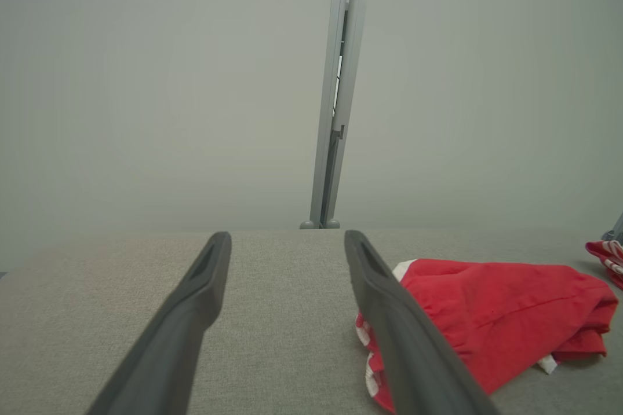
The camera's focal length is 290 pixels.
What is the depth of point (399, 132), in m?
0.72
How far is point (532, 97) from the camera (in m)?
0.70
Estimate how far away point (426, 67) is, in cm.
65.3
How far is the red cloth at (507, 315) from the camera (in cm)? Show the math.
Physical span ≈ 10.7 cm
Opposite edges: (505, 383), (510, 263)
Span in the image = √((510 - 505)² + (383 - 263)²) = 120 px
Depth = focal length × physical span / span in the image = 290 × 10.7 / 120 = 25.9 cm
